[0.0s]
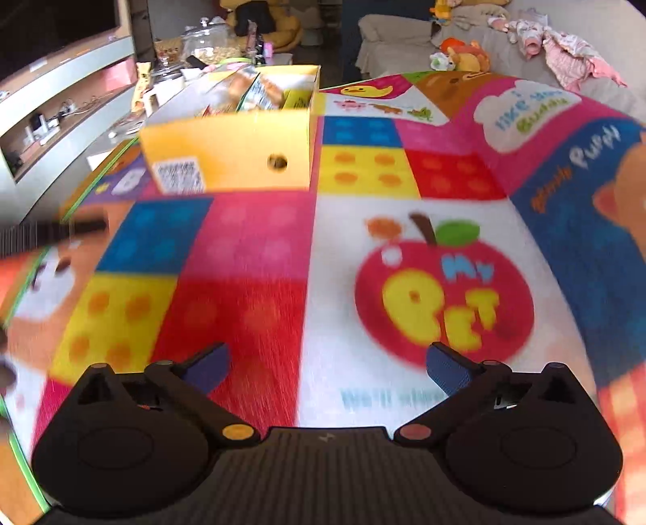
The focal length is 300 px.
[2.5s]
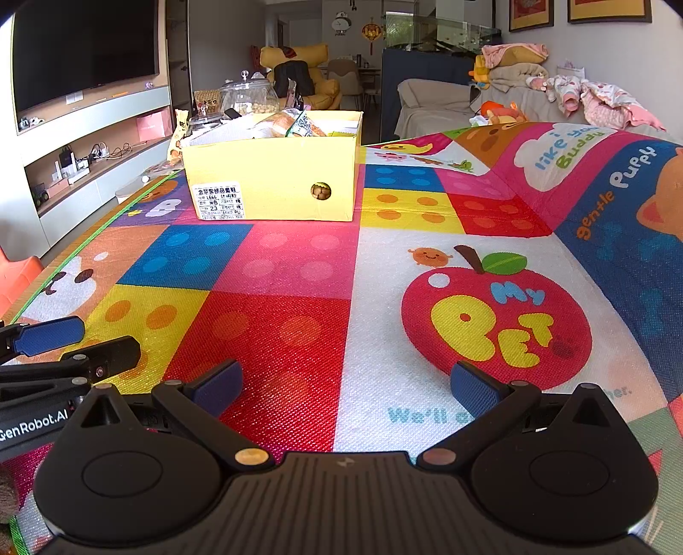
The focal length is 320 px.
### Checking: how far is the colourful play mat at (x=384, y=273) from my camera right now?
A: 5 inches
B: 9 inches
B

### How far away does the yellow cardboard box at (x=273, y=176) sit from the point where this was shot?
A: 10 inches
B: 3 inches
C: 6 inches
A

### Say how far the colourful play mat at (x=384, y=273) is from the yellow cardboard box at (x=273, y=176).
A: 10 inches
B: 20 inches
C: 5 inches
C

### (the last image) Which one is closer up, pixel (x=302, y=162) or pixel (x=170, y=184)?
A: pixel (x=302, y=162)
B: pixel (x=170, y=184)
A

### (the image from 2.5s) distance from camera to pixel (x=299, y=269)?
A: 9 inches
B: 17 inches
A

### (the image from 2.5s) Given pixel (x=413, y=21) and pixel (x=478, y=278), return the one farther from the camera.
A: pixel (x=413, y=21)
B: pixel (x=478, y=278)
A

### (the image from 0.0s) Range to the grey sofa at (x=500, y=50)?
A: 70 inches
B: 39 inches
B

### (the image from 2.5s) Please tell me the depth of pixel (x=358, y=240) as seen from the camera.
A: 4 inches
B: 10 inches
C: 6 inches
B

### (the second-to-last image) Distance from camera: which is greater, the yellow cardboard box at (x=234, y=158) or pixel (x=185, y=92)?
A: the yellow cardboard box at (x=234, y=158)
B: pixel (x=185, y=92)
B

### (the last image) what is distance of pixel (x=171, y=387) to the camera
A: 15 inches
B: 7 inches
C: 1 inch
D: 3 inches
D

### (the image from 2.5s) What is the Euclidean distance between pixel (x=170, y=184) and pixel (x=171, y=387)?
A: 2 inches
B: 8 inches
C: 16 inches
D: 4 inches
C

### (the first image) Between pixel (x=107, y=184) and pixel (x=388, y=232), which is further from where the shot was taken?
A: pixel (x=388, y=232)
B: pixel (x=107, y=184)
B

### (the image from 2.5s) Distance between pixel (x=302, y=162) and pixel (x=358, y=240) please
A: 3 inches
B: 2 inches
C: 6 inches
A

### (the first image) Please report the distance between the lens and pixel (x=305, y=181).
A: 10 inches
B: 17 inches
A

